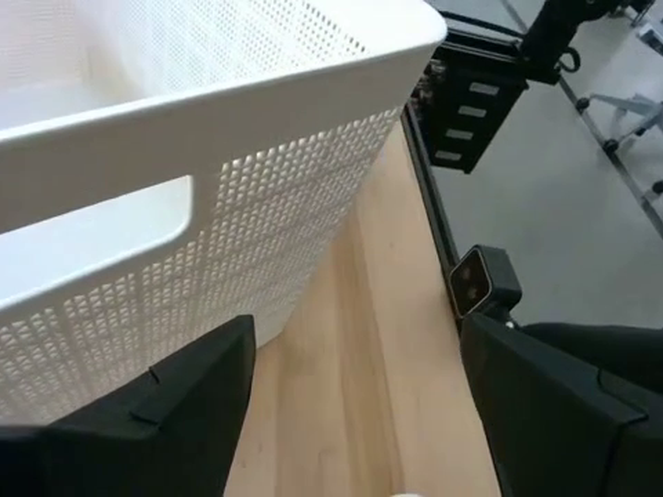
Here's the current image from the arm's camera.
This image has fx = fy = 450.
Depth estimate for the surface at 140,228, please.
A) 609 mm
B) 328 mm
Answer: B) 328 mm
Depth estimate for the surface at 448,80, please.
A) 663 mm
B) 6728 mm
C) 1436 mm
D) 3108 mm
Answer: A) 663 mm
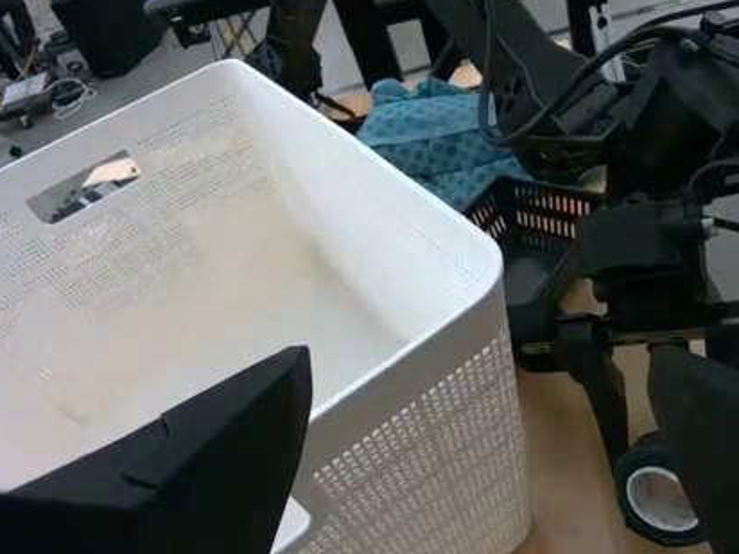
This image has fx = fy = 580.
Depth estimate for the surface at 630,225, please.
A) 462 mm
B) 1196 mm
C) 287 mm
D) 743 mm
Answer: C) 287 mm
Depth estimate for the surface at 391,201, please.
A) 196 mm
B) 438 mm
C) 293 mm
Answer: C) 293 mm
